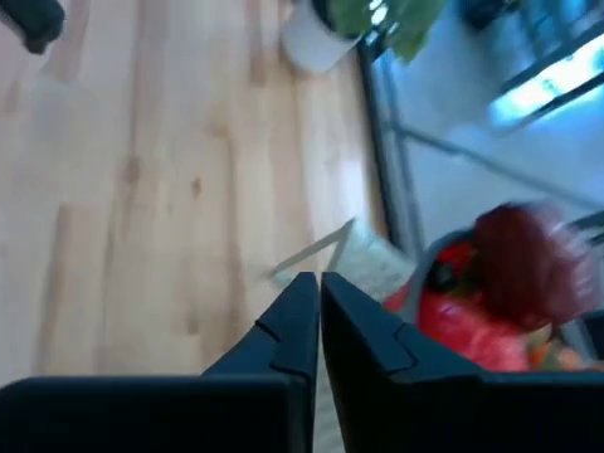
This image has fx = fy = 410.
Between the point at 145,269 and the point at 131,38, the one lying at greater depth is the point at 131,38.
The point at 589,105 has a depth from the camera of 4.14 meters.
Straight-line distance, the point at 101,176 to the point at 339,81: 0.40 meters.
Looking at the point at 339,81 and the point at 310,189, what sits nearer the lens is the point at 310,189.
